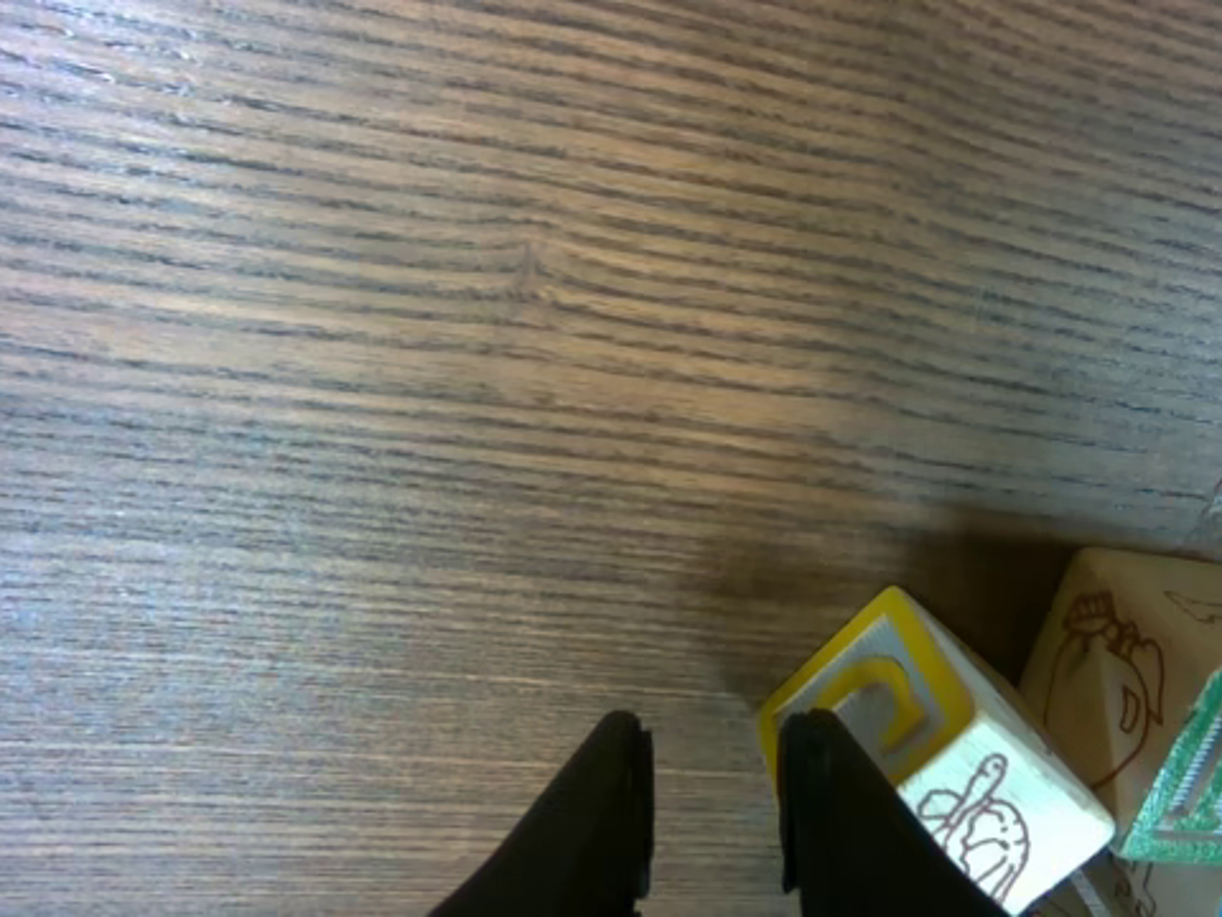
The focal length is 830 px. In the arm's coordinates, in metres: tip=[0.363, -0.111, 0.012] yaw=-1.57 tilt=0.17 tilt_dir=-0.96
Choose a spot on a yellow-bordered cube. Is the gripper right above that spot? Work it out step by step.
Yellow-bordered cube: pixel (892, 727)
Where the gripper would land: (697, 637)
Gap right in the picture ≈ 0.022 m
Gap up in the picture ≈ -0.002 m
Picture right, in the arm's axes = (cos(yaw), sin(yaw)) = (cos(-1.57), sin(-1.57)) = (0.001, -1.000)
Picture up, in the arm's axes = (-sin(yaw), cos(yaw)) = (1.000, 0.001)
Move = gap right * picture right + gap up * picture up = 0.022 * (0.001, -1.000) + (-0.002) * (1.000, 0.001) = (-0.002, -0.022) m
New position = tip + move = (0.363, -0.111) + (-0.002, -0.022) = (0.361, -0.133) m
Distance to move = sqrt((-0.002)^2 + (-0.022)^2) = 0.022 m
Lined up (within 0.02 m)? 0.022 >= 0.02, so no
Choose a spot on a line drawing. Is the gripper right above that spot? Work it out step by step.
Line drawing: pixel (1134, 648)
Where the gripper would land: (697, 637)
Gap right in the picture ≈ 0.055 m
Gap up in the picture ≈ 0.005 m
Picture right, in the arm's axes = (cos(yaw), sin(yaw)) = (cos(-1.57), sin(-1.57)) = (0.001, -1.000)
Picture up, in the arm's axes = (-sin(yaw), cos(yaw)) = (1.000, 0.001)
Move = gap right * picture right + gap up * picture up = 0.055 * (0.001, -1.000) + 0.005 * (1.000, 0.001) = (0.005, -0.055) m
New position = tip + move = (0.363, -0.111) + (0.005, -0.055) = (0.368, -0.166) m
Distance to move = sqrt(0.005^2 + (-0.055)^2) = 0.055 m
Lined up (within 0.02 m)? 0.055 >= 0.02, so no
